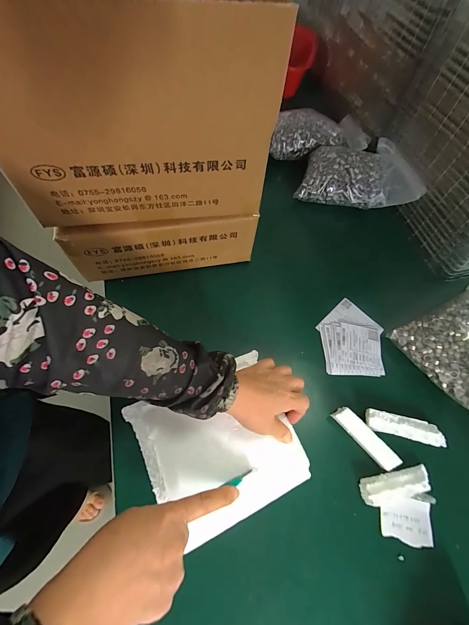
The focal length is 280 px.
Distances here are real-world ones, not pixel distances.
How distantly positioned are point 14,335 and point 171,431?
0.213 metres

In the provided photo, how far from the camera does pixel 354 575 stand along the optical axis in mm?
305

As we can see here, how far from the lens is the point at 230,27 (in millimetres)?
195

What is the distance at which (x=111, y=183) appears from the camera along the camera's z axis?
28.7 centimetres

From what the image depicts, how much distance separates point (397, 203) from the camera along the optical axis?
0.504 metres

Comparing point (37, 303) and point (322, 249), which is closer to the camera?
point (37, 303)

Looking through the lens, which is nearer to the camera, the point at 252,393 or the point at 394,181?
the point at 252,393

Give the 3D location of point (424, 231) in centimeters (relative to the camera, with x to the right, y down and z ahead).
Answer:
(35.1, -15.0, 51.7)

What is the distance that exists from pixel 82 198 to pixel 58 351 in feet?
0.604

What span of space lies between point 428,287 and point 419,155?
0.241 m

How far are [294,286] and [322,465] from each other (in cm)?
40.6

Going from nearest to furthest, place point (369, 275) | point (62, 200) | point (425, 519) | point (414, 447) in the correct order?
point (62, 200)
point (425, 519)
point (414, 447)
point (369, 275)

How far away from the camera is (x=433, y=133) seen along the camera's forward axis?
0.464m

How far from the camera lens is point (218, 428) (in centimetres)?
34.2

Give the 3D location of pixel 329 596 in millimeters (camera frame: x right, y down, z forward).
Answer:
(102, 305, 300)

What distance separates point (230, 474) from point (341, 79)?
0.851m

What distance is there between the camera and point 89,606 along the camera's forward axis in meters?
0.174

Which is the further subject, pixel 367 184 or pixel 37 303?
pixel 367 184

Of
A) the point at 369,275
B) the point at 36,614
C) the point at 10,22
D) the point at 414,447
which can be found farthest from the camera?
the point at 369,275

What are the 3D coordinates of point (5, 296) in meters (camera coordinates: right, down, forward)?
(-0.139, -0.010, 0.170)

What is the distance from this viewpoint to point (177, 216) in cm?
34.3

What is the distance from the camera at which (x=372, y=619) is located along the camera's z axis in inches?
11.39

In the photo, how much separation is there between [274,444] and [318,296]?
405mm
